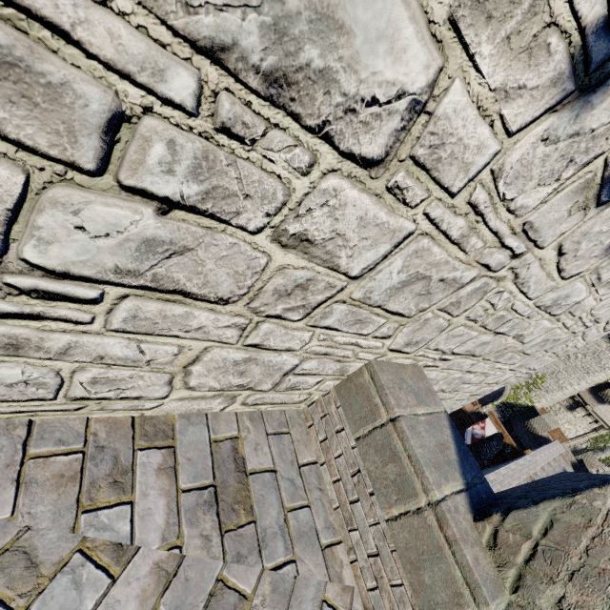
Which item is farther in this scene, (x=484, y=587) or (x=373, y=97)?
(x=484, y=587)

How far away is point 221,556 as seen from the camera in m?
2.04

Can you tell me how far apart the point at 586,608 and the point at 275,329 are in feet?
7.84

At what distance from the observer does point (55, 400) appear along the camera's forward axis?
179 cm

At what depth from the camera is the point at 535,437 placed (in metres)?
28.6

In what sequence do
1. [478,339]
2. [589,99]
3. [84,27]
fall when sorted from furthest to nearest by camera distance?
[478,339], [589,99], [84,27]

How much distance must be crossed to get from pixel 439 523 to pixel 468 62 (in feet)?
8.56

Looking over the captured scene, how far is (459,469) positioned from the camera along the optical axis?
2.56 m

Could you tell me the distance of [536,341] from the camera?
411 cm

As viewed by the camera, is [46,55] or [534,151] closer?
[46,55]

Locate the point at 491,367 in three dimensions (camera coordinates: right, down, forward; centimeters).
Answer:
(274, 92, 449)

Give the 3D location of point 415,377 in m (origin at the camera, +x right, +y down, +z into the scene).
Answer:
(1.13, 0.75, 3.12)

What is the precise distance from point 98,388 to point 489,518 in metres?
2.75

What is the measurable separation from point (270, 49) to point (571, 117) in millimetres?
1337

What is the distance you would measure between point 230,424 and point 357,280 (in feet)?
5.82

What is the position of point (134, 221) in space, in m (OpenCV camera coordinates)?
(-0.60, -0.30, 1.08)

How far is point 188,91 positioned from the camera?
84 cm

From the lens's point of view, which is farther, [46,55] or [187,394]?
[187,394]

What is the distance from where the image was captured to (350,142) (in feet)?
3.59

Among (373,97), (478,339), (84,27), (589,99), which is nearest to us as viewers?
(84,27)

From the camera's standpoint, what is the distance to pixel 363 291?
1.87 m

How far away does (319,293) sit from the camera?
1.75 meters

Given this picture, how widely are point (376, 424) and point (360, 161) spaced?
7.20ft
